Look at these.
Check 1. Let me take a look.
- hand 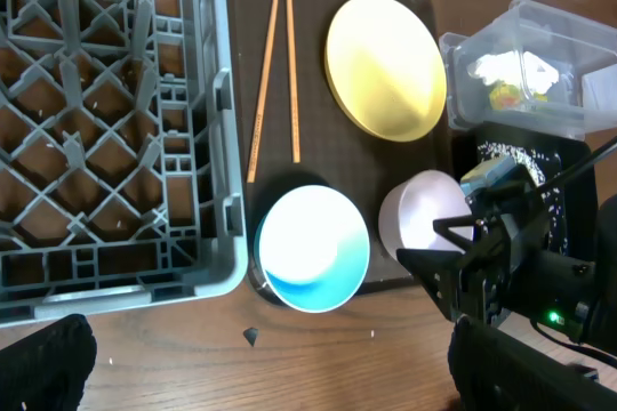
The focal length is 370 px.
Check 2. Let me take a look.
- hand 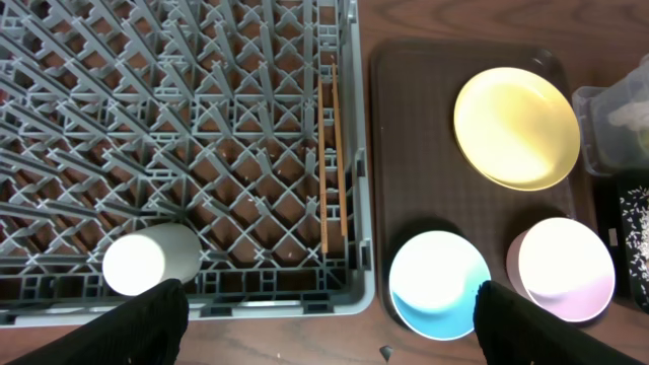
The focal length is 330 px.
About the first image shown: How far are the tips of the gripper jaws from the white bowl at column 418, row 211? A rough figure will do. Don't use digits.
thirty-eight centimetres

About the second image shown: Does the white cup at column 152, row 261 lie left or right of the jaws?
left

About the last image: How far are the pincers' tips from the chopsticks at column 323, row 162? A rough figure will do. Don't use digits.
thirty-four centimetres

